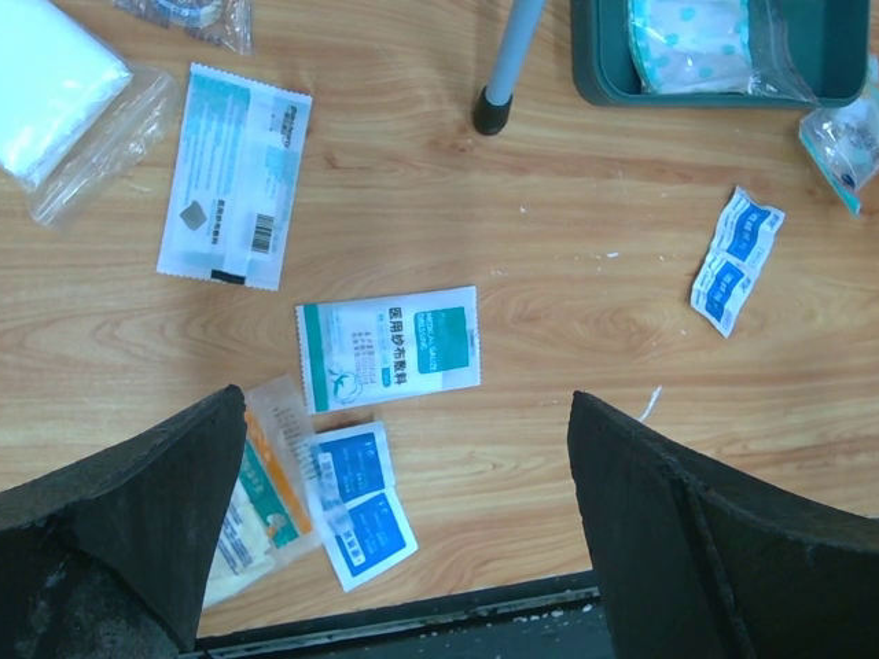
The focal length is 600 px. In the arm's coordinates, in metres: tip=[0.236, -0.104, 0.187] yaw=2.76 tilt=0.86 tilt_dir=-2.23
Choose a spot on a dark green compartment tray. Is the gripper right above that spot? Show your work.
Dark green compartment tray: pixel (598, 37)
Spot straight below the gripper: (301, 343)
Offset right in the picture ~ 0.162 m
Offset up in the picture ~ 0.173 m
Picture right, in the arm's axes = (cos(yaw), sin(yaw)) = (cos(2.76), sin(2.76)) = (-0.928, 0.372)
Picture up, in the arm's axes = (-sin(yaw), cos(yaw)) = (-0.372, -0.928)
Move = offset right * picture right + offset up * picture up = 0.162 * (-0.928, 0.372) + 0.173 * (-0.372, -0.928) = (-0.215, -0.100) m
Goal = tip + move = (0.236, -0.104) + (-0.215, -0.100) = (0.021, -0.204) m
Length of the move = sqrt((-0.215)**2 + (-0.100)**2) = 0.237 m
Lined up (within 0.02 m)? 0.237 >= 0.02, so no
